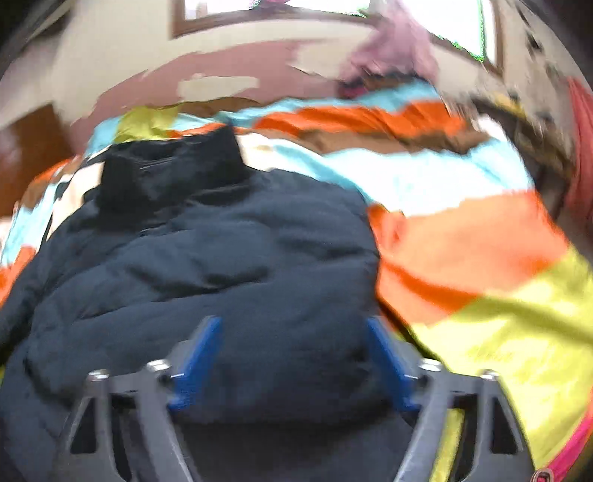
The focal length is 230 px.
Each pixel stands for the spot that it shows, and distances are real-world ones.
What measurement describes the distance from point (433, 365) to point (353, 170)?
1.128ft

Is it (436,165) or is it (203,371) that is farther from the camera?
(436,165)

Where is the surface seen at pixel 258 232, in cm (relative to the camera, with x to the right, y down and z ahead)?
(-3.3, -0.8, 20.2)

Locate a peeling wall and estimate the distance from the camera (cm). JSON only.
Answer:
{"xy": [222, 65], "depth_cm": 75.2}

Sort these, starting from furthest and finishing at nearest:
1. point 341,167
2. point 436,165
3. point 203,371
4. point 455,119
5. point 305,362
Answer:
1. point 455,119
2. point 436,165
3. point 341,167
4. point 305,362
5. point 203,371

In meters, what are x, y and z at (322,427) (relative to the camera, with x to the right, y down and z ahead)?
(0.015, 0.103, 0.096)

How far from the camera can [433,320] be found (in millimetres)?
151

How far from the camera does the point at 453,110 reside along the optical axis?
0.654 metres

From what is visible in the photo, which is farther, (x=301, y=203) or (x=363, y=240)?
(x=301, y=203)

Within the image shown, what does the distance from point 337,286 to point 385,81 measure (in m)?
0.906

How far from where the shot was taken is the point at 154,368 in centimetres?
6.4

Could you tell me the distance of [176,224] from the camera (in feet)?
0.798

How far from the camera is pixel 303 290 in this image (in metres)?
0.150

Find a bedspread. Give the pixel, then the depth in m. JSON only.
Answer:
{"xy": [465, 241], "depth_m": 0.227}

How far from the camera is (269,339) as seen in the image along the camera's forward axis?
12.4 centimetres

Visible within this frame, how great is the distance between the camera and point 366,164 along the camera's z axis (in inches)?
15.38

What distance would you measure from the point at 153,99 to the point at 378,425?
129.2 centimetres

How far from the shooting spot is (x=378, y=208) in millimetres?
281

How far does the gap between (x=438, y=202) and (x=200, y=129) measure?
0.601 meters
